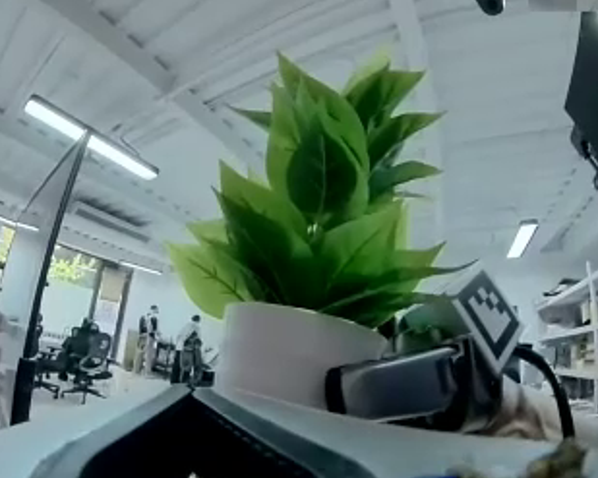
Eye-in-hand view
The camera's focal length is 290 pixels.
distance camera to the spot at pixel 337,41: 62.9 in
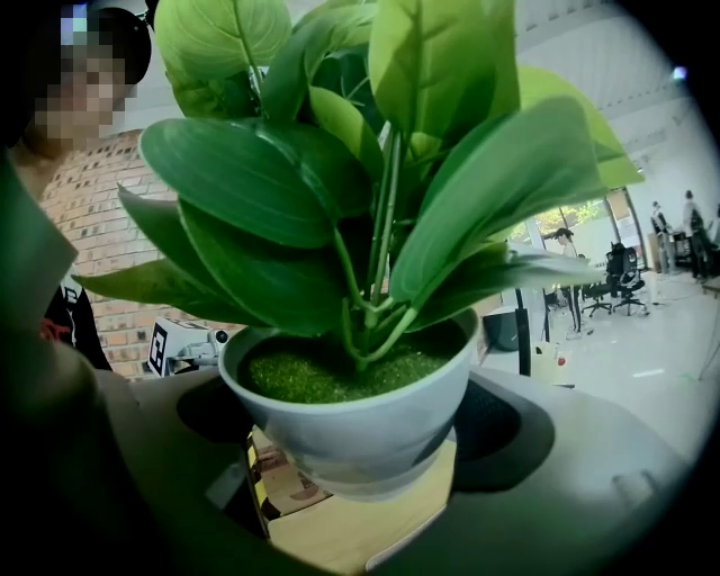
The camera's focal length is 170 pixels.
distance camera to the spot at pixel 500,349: 79.8 in
